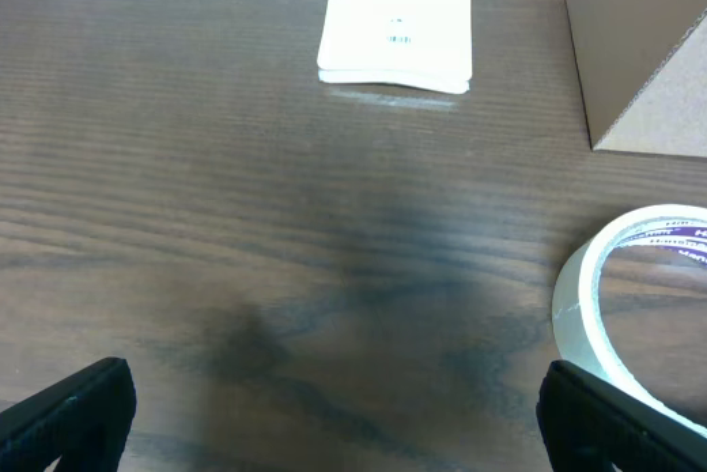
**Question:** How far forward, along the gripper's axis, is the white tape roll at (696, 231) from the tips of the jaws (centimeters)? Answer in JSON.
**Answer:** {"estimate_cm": 8.5}

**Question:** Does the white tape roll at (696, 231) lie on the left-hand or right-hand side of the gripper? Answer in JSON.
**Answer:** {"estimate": "right"}

